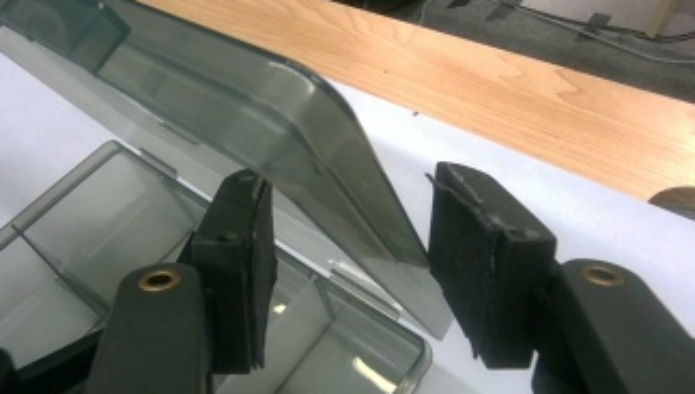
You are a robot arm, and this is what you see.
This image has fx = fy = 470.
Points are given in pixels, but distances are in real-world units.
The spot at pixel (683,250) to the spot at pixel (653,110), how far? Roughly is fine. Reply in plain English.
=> It's about 11 cm.
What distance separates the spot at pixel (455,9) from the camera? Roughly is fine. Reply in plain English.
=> 156 cm or so.
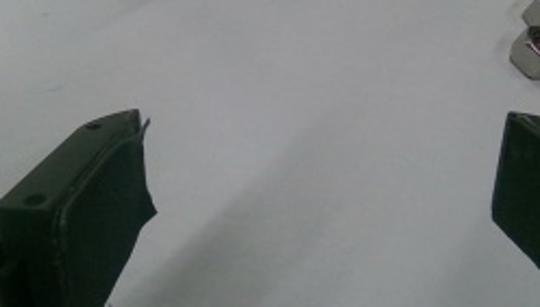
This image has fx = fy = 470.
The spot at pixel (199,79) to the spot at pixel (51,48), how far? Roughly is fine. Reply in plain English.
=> It's about 5 cm.
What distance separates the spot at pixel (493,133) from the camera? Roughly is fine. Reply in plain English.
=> 18 cm or so.
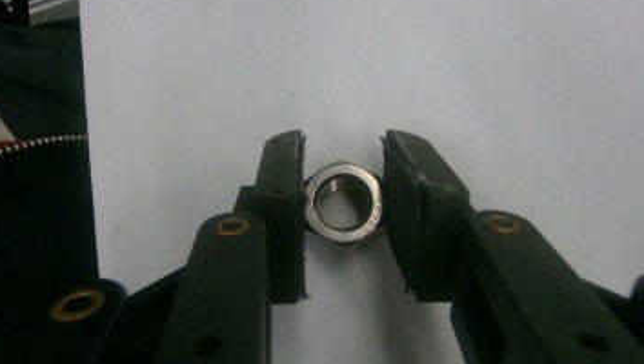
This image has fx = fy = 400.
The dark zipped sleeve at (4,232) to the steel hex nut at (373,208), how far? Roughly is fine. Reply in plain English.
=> It's about 13 cm.
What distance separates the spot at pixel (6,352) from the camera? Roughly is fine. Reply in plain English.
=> 5 cm or so.
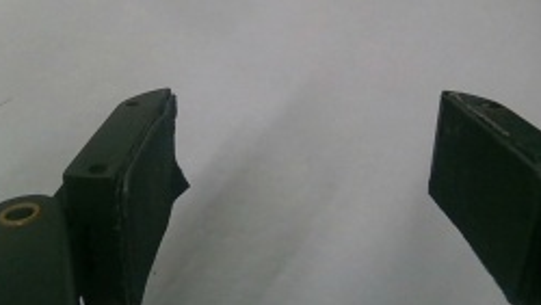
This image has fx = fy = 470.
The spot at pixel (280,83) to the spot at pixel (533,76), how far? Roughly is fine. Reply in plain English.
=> It's about 9 cm.
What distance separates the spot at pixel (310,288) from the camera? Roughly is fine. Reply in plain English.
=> 13 cm or so.
